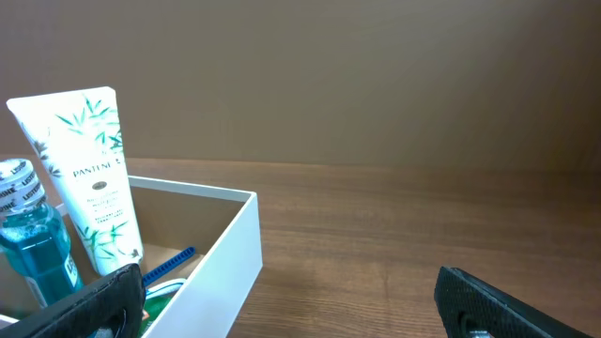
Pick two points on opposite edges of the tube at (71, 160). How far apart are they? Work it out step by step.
Physical size ≈ 16.1 cm
Endpoints: (60, 93), (89, 257)
Size in pixels = √((89 − 60)² + (257 − 93)²) = 167 px
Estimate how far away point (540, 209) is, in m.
0.47
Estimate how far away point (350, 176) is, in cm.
57.8
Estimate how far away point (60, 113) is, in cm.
25.5
